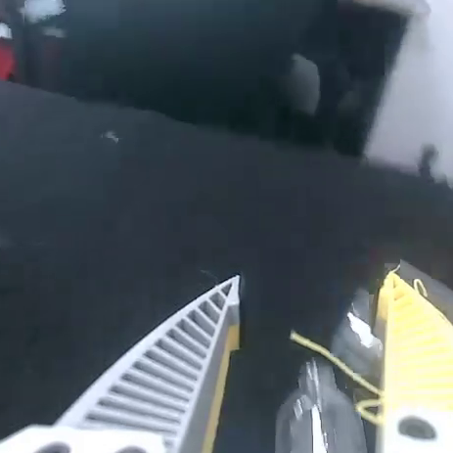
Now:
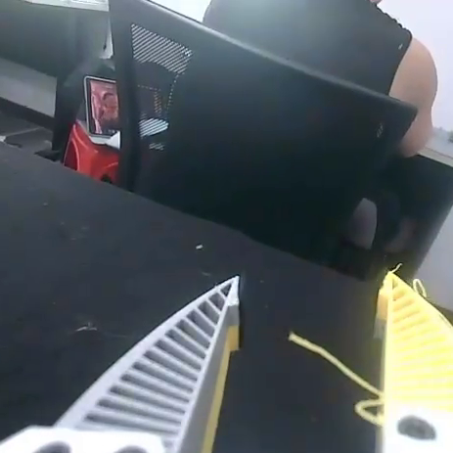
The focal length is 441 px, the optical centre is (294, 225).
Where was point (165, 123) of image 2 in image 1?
[59, 2]
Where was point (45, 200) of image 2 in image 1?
out of view
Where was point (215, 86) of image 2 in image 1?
out of view
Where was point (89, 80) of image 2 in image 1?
out of view
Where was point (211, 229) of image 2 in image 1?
[129, 119]
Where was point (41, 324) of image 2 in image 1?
out of view
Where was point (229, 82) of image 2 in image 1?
out of view
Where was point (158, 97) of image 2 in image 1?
out of view
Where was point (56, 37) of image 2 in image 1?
out of view
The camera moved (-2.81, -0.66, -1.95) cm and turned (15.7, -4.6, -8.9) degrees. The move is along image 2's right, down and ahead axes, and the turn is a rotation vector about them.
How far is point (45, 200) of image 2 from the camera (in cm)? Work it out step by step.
In image 1: out of view, so can't triangulate
Estimated depth ≈ 44.1 cm
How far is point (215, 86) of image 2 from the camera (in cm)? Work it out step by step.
In image 1: out of view, so can't triangulate
Estimated depth ≈ 61.5 cm
